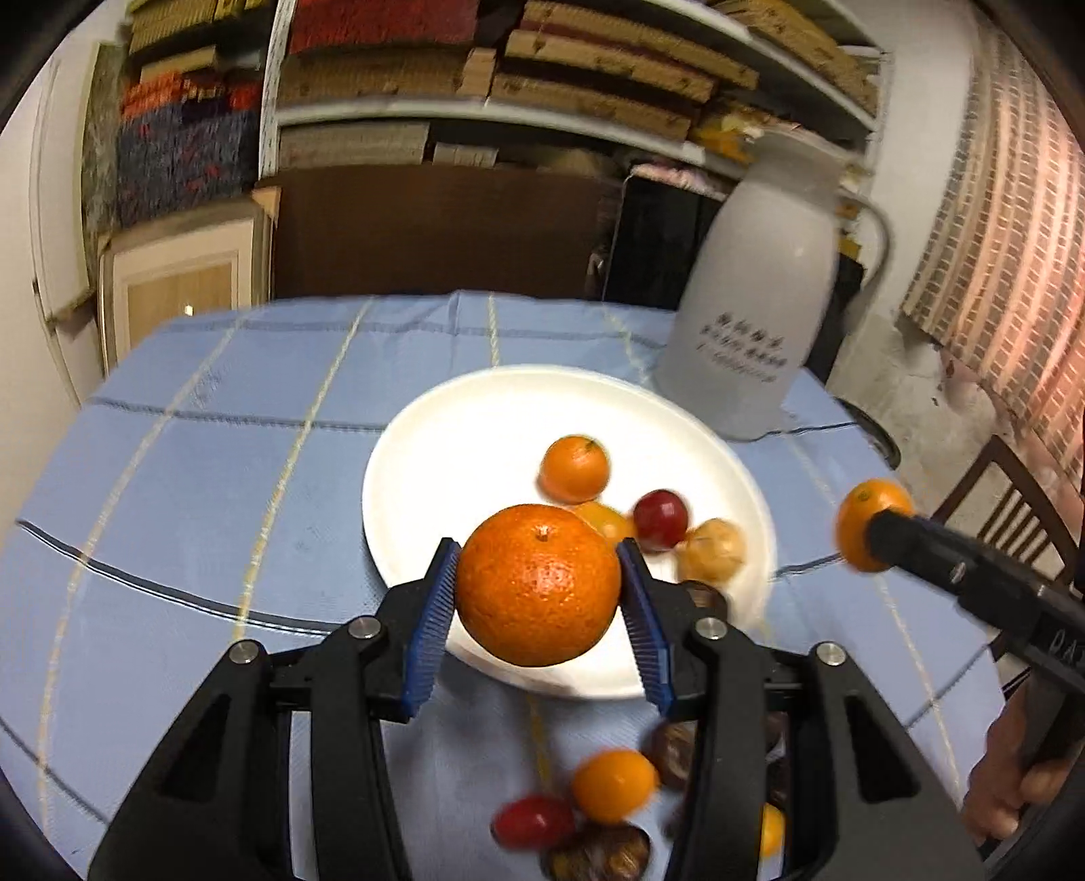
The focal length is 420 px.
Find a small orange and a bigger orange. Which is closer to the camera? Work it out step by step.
Small orange: pixel (574, 472), depth: about 25.6 cm
Bigger orange: pixel (536, 576), depth: about 9.8 cm
Compare the depths: 9.8 < 25.6
Closer: bigger orange
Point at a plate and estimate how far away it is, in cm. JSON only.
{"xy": [458, 457], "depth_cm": 28.6}
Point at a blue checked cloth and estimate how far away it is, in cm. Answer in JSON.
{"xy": [209, 466], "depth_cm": 24.5}
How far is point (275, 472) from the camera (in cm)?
25.7
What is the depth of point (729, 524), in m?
0.227
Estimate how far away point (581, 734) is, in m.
0.168
